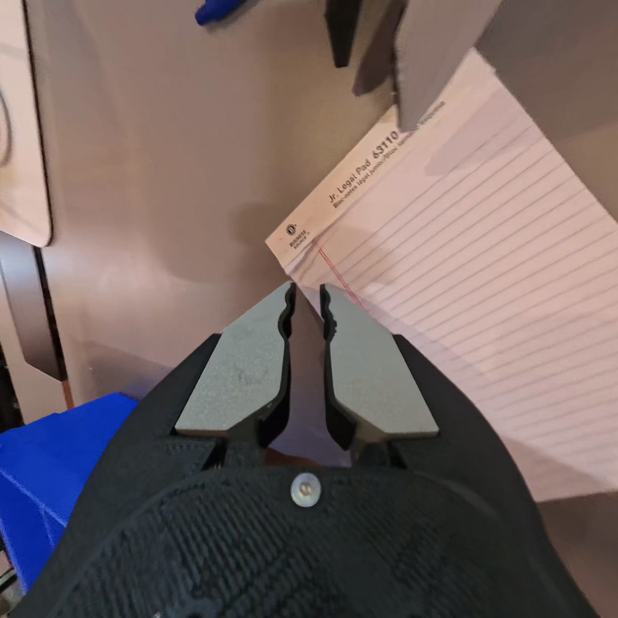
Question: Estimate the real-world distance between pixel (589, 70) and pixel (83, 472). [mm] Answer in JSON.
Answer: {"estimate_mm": 344}

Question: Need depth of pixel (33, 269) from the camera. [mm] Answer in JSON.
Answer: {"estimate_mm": 303}

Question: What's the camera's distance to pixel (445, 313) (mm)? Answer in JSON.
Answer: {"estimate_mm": 135}

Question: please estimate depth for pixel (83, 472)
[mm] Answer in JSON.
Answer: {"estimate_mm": 183}

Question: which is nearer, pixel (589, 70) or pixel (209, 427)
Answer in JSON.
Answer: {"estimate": "pixel (209, 427)"}

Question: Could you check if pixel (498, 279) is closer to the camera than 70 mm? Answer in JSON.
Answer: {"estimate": false}

